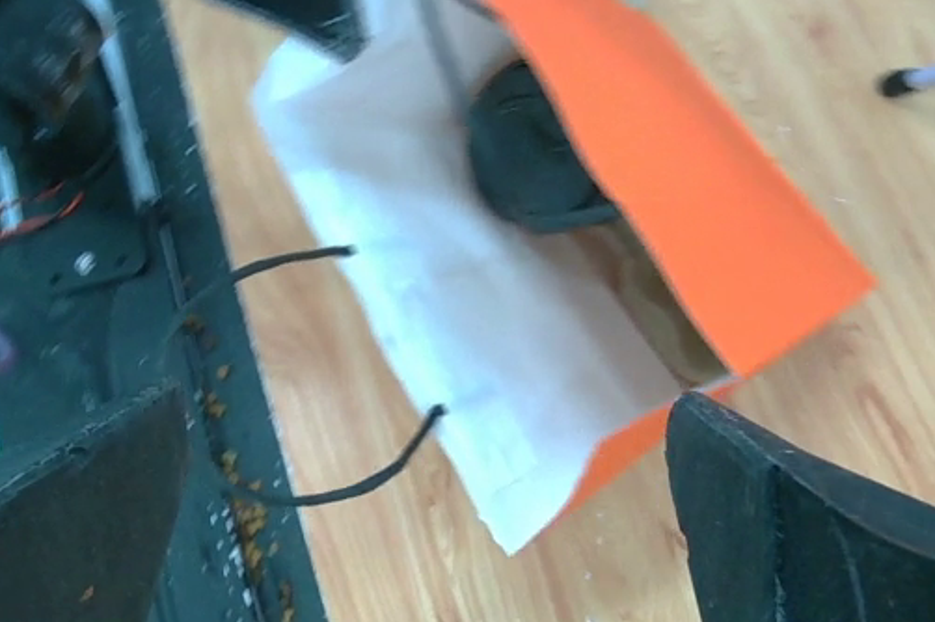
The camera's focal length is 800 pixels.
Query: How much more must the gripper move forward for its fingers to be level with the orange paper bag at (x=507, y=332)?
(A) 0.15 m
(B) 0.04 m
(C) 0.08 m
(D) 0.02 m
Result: A
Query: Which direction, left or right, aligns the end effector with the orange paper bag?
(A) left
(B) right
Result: B
